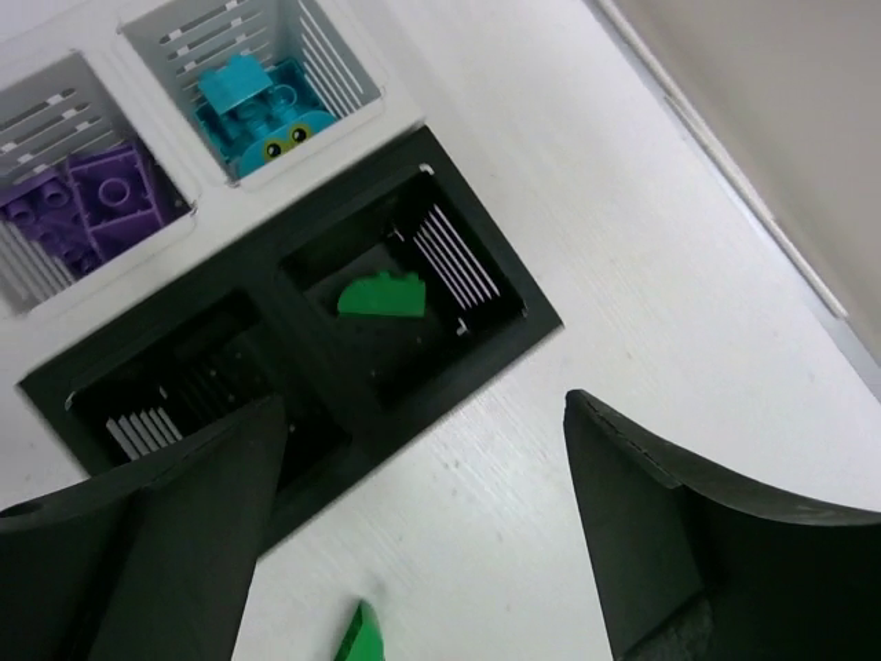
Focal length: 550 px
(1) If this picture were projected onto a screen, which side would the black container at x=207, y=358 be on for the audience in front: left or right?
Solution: Left
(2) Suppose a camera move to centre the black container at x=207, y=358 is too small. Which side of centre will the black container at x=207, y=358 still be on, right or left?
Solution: Left
